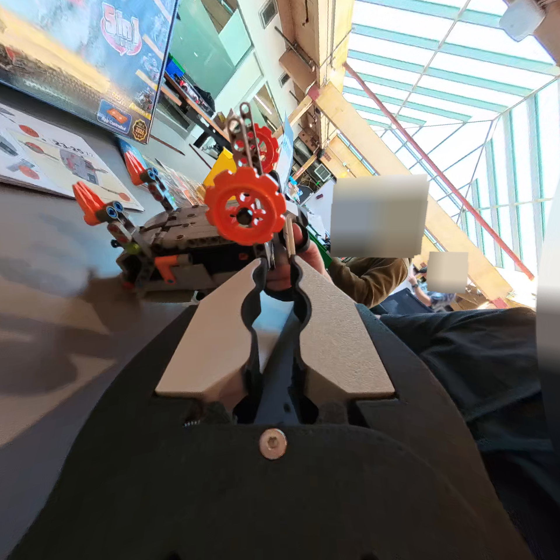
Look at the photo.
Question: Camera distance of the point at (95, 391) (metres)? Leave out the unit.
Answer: 0.128

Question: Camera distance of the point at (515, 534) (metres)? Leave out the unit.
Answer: 0.042

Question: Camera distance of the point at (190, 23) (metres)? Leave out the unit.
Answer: 4.063

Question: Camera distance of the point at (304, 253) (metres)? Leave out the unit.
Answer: 0.306

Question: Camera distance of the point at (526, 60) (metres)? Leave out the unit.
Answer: 3.790

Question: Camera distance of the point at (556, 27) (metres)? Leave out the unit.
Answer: 1.607

